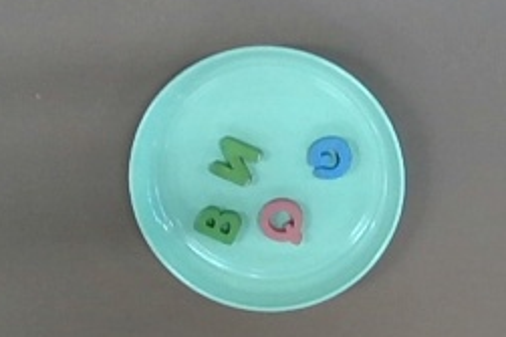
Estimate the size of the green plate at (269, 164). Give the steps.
Actual span: about 19.8 cm
Edges: (130, 178), (404, 178)
Span in pixels = 404 - 130 = 274 px
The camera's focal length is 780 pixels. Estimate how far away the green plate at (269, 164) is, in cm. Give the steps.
Distance from the camera = focal length * actual span / span in pixels = 780 * 19.8 / 274 = 56.4 cm
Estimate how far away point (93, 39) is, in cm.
56.2
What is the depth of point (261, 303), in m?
0.589
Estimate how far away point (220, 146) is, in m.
0.574
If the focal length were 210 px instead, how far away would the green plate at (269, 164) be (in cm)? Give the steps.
Distance from the camera = focal length * actual span / span in pixels = 210 * 19.8 / 274 = 15.2 cm
